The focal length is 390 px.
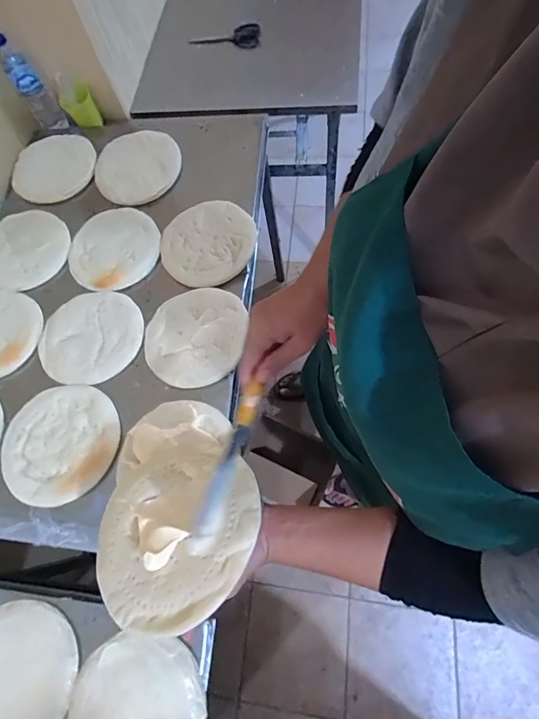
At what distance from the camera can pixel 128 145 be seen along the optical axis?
898mm

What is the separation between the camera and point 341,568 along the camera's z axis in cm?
39.0

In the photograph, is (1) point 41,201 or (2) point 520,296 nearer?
(2) point 520,296

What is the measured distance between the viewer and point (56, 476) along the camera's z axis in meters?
0.635

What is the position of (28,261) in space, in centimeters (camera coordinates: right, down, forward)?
(-52.1, -21.4, 82.6)

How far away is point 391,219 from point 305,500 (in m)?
1.019

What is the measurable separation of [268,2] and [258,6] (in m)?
0.056

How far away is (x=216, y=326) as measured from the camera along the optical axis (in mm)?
721

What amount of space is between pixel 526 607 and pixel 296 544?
191mm

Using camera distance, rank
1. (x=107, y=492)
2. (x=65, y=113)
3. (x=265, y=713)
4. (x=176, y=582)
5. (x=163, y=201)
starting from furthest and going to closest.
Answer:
1. (x=265, y=713)
2. (x=65, y=113)
3. (x=163, y=201)
4. (x=107, y=492)
5. (x=176, y=582)

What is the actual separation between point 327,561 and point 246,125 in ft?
3.075

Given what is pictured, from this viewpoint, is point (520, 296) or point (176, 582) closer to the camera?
point (520, 296)

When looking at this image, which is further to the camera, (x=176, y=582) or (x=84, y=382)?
(x=84, y=382)

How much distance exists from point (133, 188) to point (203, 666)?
916 mm

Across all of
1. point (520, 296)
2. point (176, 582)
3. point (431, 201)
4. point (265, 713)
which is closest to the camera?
point (520, 296)

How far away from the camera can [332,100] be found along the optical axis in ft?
5.671

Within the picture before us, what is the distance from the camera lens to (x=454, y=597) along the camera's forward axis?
1.209ft

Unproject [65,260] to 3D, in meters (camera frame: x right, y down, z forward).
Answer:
(-0.448, -0.218, 0.842)

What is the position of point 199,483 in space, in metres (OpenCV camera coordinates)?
(-0.082, 0.143, 0.457)

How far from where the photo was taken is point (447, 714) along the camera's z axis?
43.79 inches

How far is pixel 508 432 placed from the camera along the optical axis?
19.8 cm

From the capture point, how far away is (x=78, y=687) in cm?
60.5
